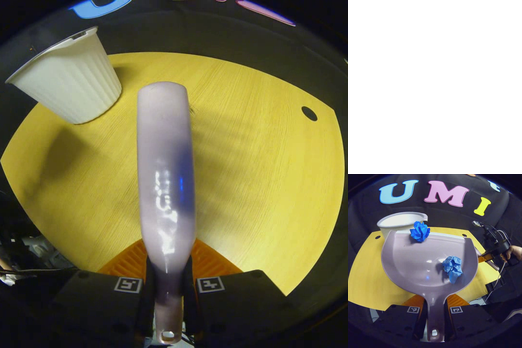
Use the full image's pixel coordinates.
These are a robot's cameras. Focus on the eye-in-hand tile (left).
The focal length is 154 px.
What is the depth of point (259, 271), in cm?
6.1
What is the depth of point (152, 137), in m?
0.09
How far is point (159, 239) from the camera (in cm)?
8.9
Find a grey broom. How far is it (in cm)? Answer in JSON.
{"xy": [164, 174], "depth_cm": 9.0}
